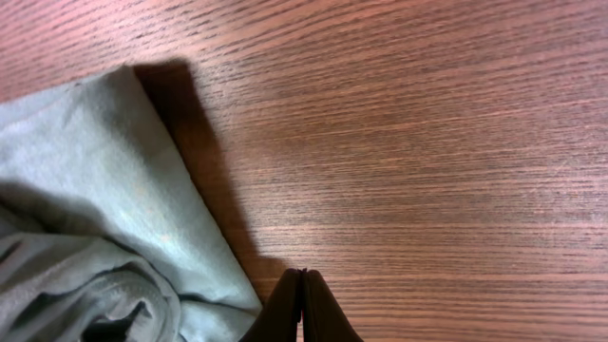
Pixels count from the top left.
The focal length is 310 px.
- shallower of the surface at [325, 288] and the surface at [370, 142]: the surface at [325, 288]
- estimated depth of the surface at [506, 169]: 119 mm
- sensor-to-surface at [250, 21] distance: 119 mm
- the surface at [173, 256] z distance from camera: 151 mm
- farther from viewpoint the surface at [330, 33] vs the surface at [40, 133]: the surface at [40, 133]
- estimated 3D distance, the surface at [40, 133] to the surface at [173, 256]: 83 mm
